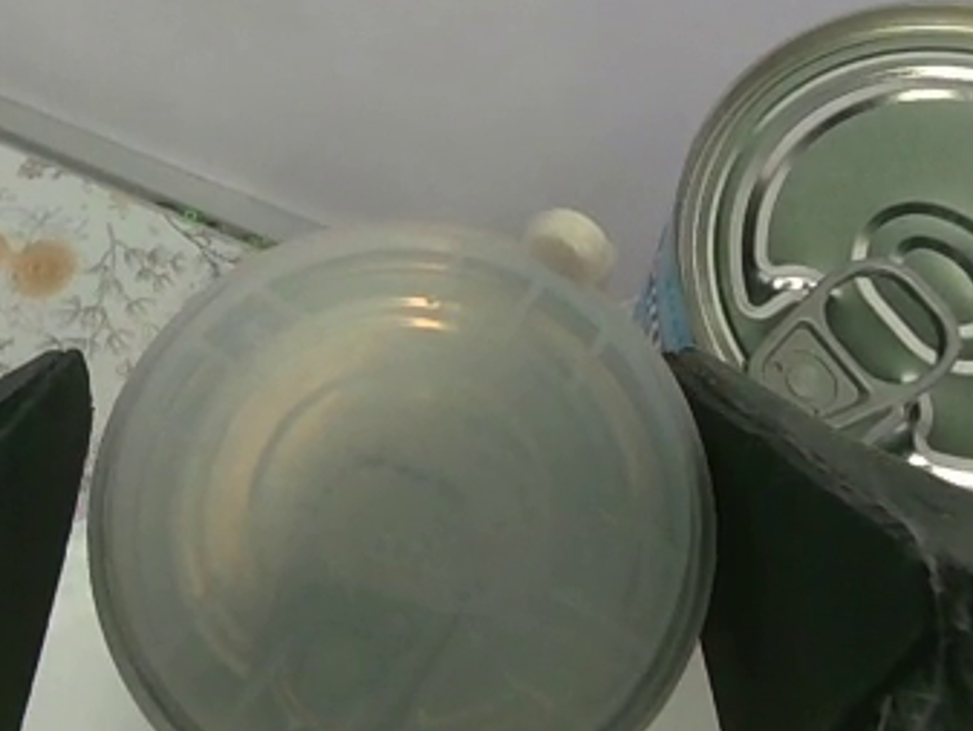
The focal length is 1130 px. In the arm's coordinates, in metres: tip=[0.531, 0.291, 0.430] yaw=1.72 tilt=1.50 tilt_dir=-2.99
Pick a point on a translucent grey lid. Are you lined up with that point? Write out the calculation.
Translucent grey lid: pixel (402, 507)
Where the gripper would land if it went straight down: (371, 365)
Error right in the picture ≈ 0.005 m
Error up in the picture ≈ -0.029 m
Picture right, in the arm's axes = (cos(yaw), sin(yaw)) = (cos(1.72), sin(1.72)) = (-0.149, 0.989)
Picture up, in the arm's axes = (-sin(yaw), cos(yaw)) = (-0.989, -0.149)
Move = error right × picture right + error up × picture up = 0.005 × (-0.149, 0.989) + (-0.029) × (-0.989, -0.149) = (0.028, 0.009) m
Goal = tip + move = (0.531, 0.291) + (0.028, 0.009) = (0.559, 0.300) m
Length of the move = √(0.028² + 0.009²) = 0.029 m
Lined up (within 0.02 m)? 0.029 ≥ 0.02, so no
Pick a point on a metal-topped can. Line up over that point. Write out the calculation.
Metal-topped can: pixel (965, 232)
Where the gripper would land if it went straight down: (371, 365)
Error right in the picture ≈ 0.088 m
Error up in the picture ≈ 0.024 m
Picture right, in the arm's axes = (cos(yaw), sin(yaw)) = (cos(1.72), sin(1.72)) = (-0.149, 0.989)
Picture up, in the arm's axes = (-sin(yaw), cos(yaw)) = (-0.989, -0.149)
Move = error right × picture right + error up × picture up = 0.088 × (-0.149, 0.989) + 0.024 × (-0.989, -0.149) = (-0.037, 0.083) m
Goal = tip + move = (0.531, 0.291) + (-0.037, 0.083) = (0.494, 0.374) m
Length of the move = √((-0.037)² + 0.083²) = 0.091 m
Lined up already (within 0.02 m)? 0.091 ≥ 0.02, so no
